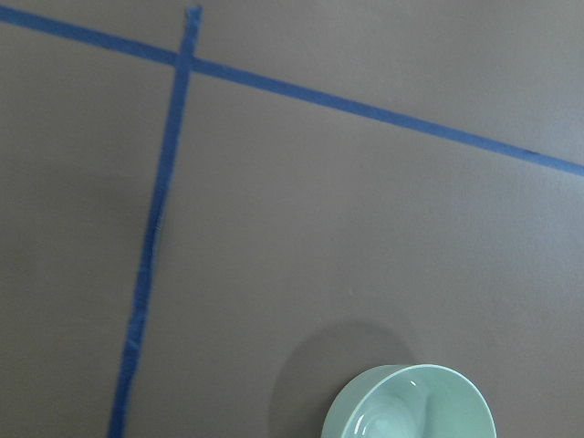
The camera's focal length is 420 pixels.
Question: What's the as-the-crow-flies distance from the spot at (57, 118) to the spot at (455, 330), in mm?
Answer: 313

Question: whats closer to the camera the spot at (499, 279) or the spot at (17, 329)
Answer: spot at (17, 329)

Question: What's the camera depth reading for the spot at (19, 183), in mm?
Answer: 240

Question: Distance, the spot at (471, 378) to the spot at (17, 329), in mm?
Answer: 314

